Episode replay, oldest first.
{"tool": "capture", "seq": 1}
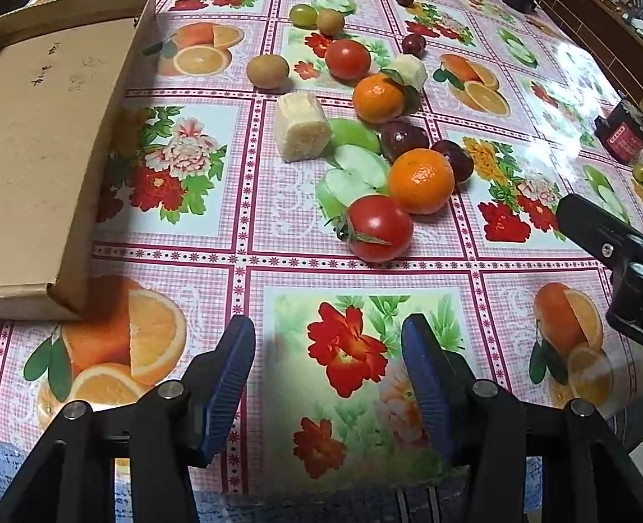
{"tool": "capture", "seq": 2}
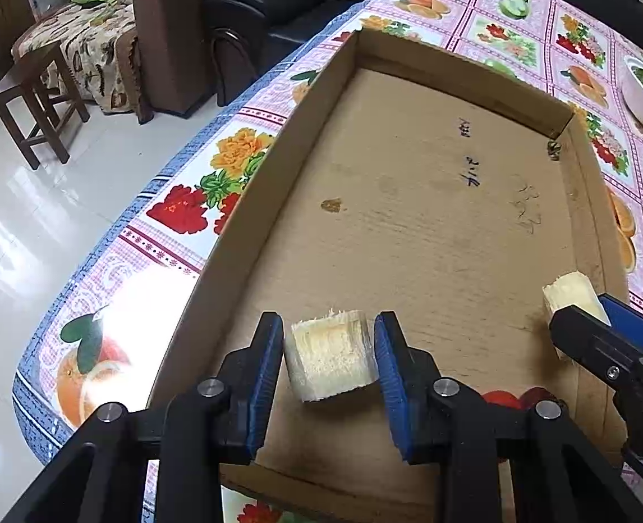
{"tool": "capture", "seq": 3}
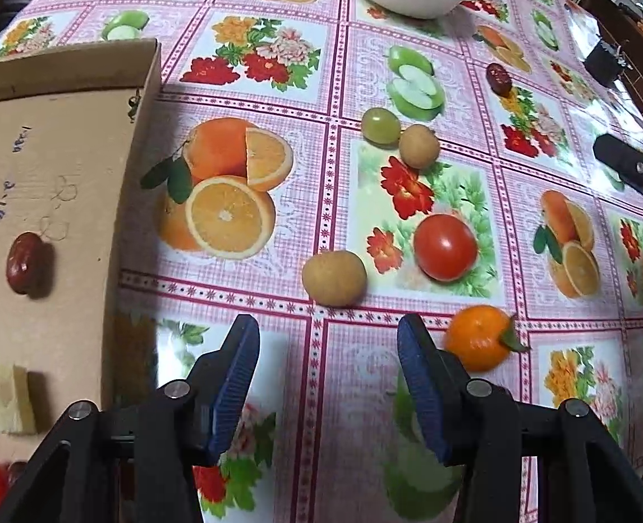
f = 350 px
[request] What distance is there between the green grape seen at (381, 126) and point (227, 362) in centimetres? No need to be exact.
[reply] 16
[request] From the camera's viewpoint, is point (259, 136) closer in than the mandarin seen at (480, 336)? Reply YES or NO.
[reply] NO
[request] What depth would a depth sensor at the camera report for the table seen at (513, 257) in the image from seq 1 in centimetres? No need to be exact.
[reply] 19
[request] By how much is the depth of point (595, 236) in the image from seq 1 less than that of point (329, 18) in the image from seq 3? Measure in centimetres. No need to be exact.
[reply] 15
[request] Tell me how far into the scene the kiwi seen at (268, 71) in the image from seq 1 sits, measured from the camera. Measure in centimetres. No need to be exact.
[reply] 20
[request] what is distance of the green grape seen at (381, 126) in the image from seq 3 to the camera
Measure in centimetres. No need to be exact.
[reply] 19
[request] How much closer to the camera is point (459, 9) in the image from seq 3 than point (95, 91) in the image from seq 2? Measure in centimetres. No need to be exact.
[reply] 96
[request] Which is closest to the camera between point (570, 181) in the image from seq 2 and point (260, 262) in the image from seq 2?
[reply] point (260, 262) in the image from seq 2
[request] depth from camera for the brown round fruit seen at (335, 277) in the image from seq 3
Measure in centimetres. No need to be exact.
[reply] 15
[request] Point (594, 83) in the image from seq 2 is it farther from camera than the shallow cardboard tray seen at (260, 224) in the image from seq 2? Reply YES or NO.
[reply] YES
